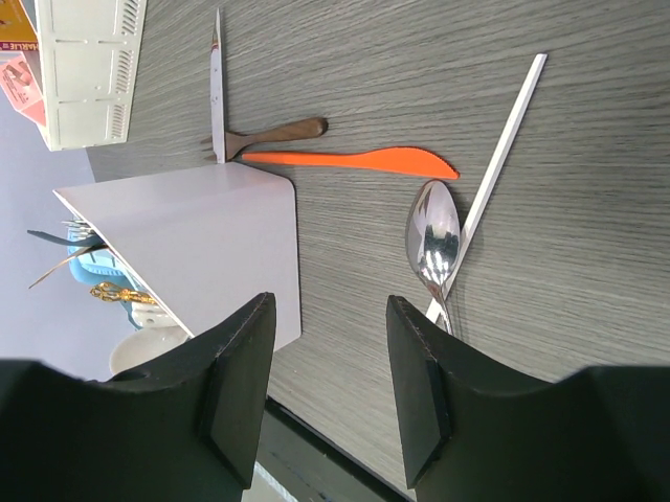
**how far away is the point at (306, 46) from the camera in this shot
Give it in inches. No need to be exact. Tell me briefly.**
Roughly 10 inches from the viewpoint.

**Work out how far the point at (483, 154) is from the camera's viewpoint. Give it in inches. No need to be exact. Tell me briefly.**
7 inches from the camera.

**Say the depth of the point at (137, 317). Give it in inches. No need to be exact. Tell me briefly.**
About 14 inches.

